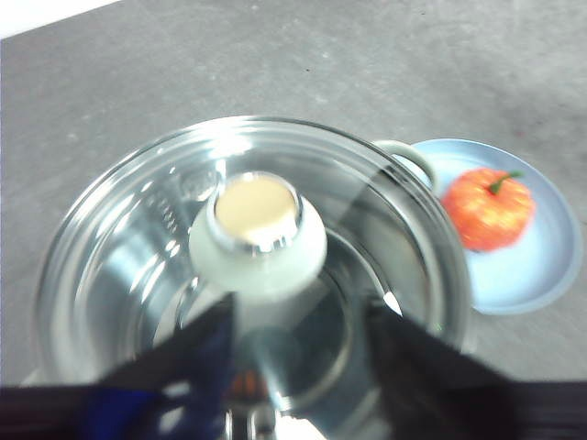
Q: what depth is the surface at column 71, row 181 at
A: It's about 45.3 cm away.
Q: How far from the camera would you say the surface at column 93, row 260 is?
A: 26.2 cm or so.
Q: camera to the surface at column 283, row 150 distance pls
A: That's 30.5 cm.
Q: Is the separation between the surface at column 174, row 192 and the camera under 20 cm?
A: no
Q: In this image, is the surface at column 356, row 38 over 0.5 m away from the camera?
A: yes
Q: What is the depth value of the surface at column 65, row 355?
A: 21.8 cm.
